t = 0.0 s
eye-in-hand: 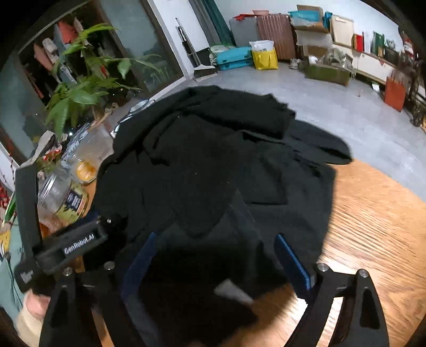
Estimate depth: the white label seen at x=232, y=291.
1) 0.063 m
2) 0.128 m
2)

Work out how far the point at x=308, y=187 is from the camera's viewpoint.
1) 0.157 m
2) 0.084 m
1)

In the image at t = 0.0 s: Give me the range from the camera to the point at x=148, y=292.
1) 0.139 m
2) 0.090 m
1)

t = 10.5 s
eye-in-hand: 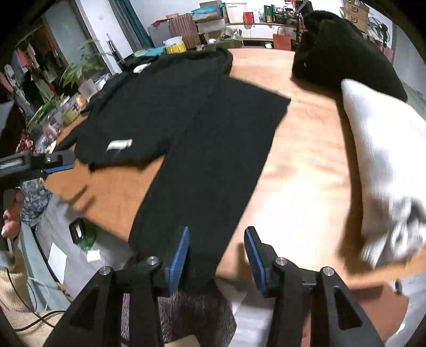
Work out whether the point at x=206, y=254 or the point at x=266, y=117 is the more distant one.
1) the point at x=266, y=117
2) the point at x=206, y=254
1)

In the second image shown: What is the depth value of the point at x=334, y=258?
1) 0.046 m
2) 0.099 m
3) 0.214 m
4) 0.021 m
2)

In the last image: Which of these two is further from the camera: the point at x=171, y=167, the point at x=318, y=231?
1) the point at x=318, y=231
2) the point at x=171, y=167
2)

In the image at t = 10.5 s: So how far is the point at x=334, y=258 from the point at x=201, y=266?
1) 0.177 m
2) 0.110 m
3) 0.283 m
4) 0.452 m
2)

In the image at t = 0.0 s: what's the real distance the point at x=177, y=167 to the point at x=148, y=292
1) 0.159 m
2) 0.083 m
1)

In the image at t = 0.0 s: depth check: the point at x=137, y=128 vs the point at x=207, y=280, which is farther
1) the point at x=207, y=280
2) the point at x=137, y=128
2)

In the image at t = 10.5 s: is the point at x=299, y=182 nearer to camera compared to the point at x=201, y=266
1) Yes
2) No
2)

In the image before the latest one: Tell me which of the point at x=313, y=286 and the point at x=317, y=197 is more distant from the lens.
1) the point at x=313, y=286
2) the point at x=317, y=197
2)

